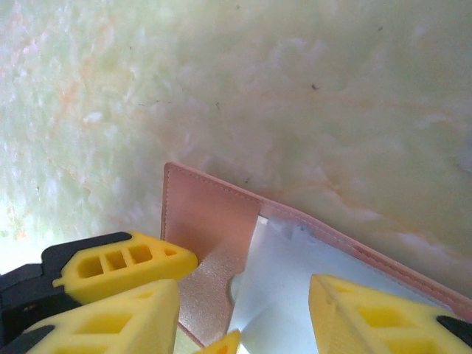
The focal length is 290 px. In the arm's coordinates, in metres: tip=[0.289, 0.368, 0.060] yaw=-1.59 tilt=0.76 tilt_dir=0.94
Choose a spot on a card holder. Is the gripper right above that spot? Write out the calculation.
Card holder: pixel (211, 222)
Spot straight below the gripper: (303, 256)
Gap right in the image ≈ -0.053 m
Gap up in the image ≈ 0.010 m
Image right, in the arm's axes = (cos(yaw), sin(yaw)) = (cos(-1.59), sin(-1.59)) = (-0.019, -1.000)
Image up, in the arm's axes = (-sin(yaw), cos(yaw)) = (1.000, -0.019)
Move = gap right × image right + gap up × image up = -0.053 × (-0.019, -1.000) + 0.010 × (1.000, -0.019) = (0.011, 0.053) m
Goal = tip + move = (0.289, 0.368) + (0.011, 0.053) = (0.300, 0.421) m
Length of the move = √(0.011² + 0.053²) = 0.054 m
Lined up (within 0.02 m)? 0.054 ≥ 0.02, so no
